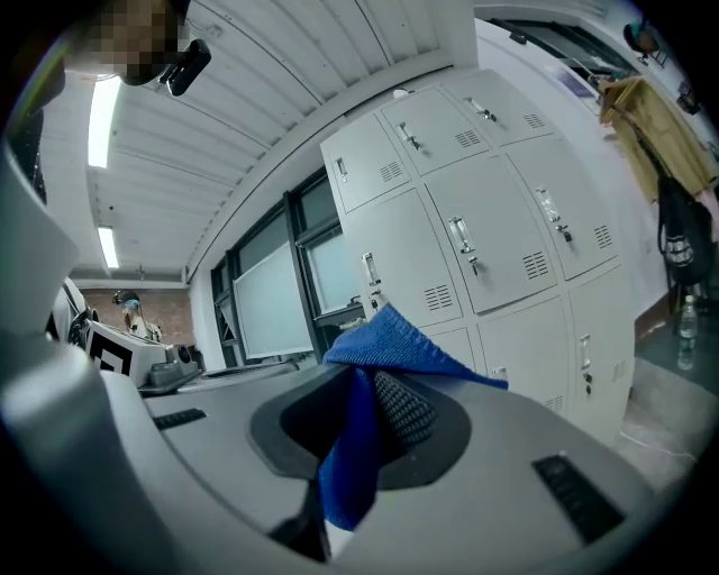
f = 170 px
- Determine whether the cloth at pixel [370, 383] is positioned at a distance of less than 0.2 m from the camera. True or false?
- true
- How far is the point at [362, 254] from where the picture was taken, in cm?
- 57.3 cm
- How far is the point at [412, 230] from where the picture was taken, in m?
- 0.495 m
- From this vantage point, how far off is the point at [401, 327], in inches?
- 3.6 in
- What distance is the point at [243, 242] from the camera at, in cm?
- 250.9 cm
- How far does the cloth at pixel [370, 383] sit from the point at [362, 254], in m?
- 0.510 m
